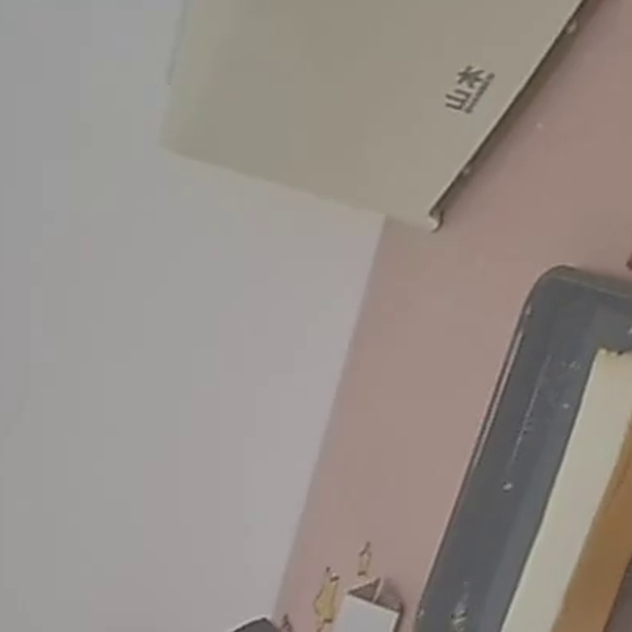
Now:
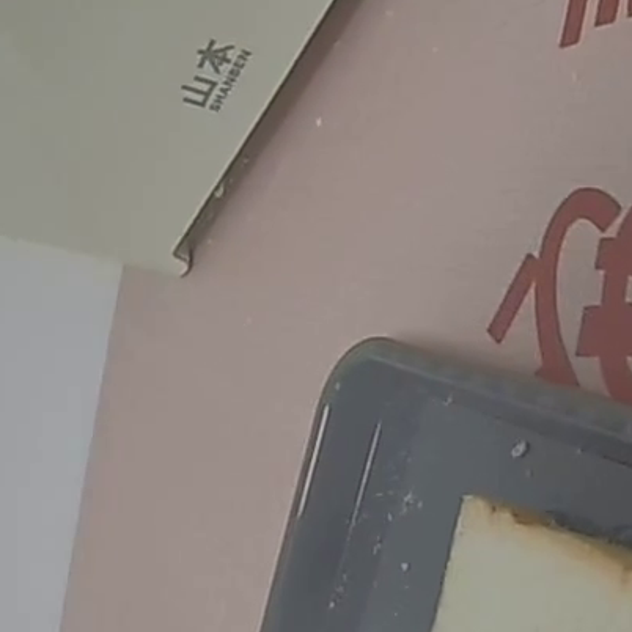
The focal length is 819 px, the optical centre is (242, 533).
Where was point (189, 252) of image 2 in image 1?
[440, 212]
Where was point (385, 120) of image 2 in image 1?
[580, 130]
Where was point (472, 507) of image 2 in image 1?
[599, 355]
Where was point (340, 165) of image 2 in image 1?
[550, 158]
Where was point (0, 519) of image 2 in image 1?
[266, 416]
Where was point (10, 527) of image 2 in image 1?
[272, 423]
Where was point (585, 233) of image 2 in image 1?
out of view
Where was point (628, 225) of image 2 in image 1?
out of view
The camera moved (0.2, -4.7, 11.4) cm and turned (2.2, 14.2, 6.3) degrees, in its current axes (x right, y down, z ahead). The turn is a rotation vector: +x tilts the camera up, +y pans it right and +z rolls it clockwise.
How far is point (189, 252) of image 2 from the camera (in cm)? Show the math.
Match in image 1: (440, 212)
Lens distortion: too large to triangulate
Depth ≈ 32.4 cm
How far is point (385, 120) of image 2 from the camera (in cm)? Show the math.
Match in image 1: (580, 130)
Lens distortion: too large to triangulate
Depth ≈ 19.6 cm
